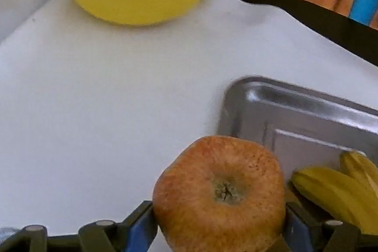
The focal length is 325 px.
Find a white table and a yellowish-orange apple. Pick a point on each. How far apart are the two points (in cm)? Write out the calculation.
White table: pixel (51, 125), depth ~ 25.0 cm
Yellowish-orange apple: pixel (220, 205), depth ~ 12.5 cm
Gap in the image plane ~ 14.6 cm
Depth gap = 25.0 - 12.5 = 12.5 cm
Distance = sqrt(gap in the image plane**2 + depth gap**2) = sqrt(14.6**2 + 12.5**2) = 19.2 cm
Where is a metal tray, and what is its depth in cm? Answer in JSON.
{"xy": [309, 111], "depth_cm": 33.1}
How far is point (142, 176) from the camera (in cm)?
24.7
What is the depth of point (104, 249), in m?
0.081
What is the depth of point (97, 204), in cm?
22.4
